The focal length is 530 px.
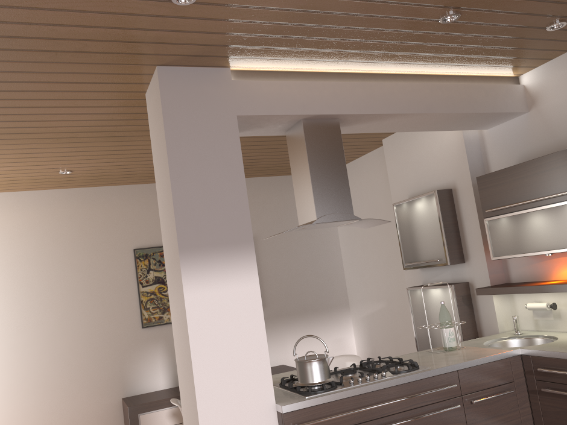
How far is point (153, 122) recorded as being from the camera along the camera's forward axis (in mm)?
2976

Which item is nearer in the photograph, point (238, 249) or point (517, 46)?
point (238, 249)

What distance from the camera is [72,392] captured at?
499cm

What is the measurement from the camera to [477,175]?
13.6 ft

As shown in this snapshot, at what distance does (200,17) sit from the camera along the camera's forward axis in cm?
234

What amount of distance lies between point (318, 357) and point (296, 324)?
3125mm

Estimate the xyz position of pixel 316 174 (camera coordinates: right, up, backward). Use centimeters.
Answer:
(19, 22, -311)

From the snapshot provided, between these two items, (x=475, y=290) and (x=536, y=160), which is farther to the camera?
(x=475, y=290)

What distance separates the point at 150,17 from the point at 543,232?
262 centimetres

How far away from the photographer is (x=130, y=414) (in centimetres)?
466

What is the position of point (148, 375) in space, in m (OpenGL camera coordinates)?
(-1.34, -1.62, -5.28)

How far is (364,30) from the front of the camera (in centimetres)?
271

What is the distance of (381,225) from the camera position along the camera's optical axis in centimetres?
552

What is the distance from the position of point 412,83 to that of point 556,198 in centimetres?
111

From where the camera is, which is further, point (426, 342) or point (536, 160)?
point (426, 342)

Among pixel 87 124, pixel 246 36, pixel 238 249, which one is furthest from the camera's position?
pixel 87 124

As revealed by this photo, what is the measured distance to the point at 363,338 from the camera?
6.04m

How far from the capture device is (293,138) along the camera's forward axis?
326 centimetres

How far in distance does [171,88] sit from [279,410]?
5.69 ft

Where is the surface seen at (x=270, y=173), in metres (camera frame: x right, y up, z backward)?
(-0.15, 0.44, -5.97)

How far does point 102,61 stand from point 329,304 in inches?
166

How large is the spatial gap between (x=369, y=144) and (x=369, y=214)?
840mm

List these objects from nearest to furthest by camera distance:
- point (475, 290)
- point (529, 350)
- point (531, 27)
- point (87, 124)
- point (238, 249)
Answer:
point (238, 249) < point (531, 27) < point (529, 350) < point (87, 124) < point (475, 290)
